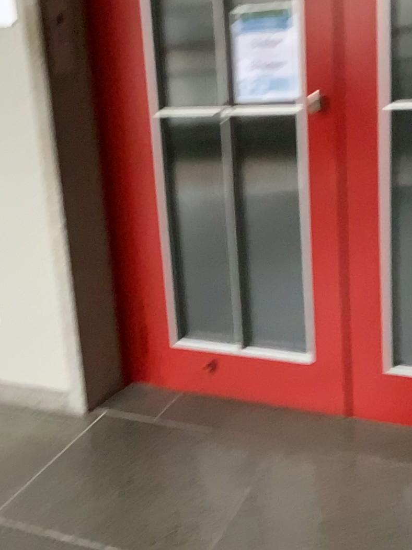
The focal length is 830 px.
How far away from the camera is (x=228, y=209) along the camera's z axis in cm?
290

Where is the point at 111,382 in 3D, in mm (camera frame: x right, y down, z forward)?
(-370, 416, 3246)

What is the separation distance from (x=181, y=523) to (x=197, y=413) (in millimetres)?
682

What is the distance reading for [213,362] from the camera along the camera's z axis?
3.10 m

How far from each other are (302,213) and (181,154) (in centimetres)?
49

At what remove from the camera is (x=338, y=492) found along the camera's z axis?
99.3 inches

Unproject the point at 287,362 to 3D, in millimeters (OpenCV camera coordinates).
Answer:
(285, 306, 2974)

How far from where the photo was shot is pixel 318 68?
2.59m

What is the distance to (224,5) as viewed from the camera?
2.68 m

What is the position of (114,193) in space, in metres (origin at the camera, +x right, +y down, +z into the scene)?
(-0.34, -0.30, 3.06)

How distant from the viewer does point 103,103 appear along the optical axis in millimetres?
2939

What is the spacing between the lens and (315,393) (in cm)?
296

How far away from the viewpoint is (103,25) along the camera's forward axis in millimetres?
2823

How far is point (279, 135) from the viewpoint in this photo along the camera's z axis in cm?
272
